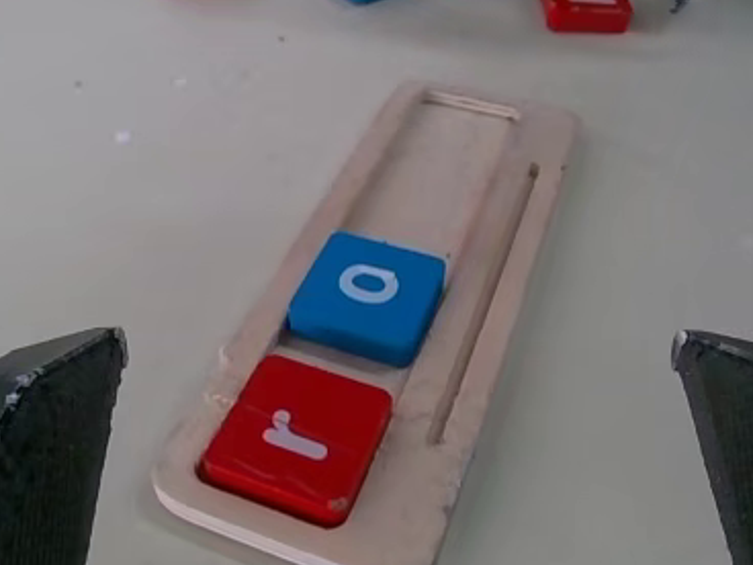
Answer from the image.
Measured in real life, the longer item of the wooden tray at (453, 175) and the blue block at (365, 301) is the wooden tray.
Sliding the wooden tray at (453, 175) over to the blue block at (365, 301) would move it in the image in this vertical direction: down.
